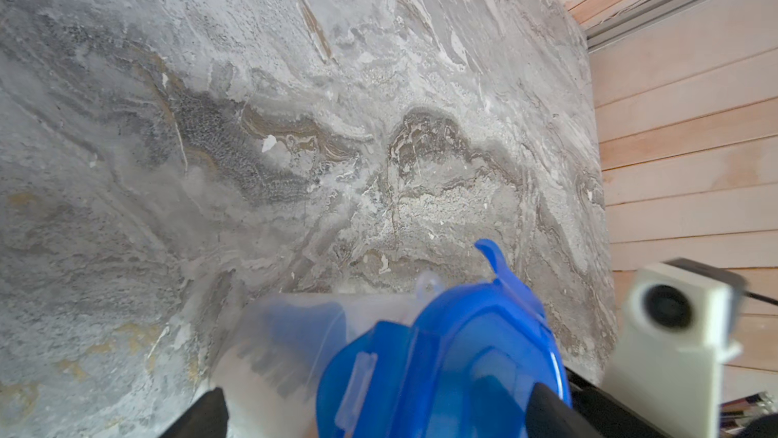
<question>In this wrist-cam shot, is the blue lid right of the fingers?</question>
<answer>yes</answer>
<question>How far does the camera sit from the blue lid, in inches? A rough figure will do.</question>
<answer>roughly 3 inches</answer>
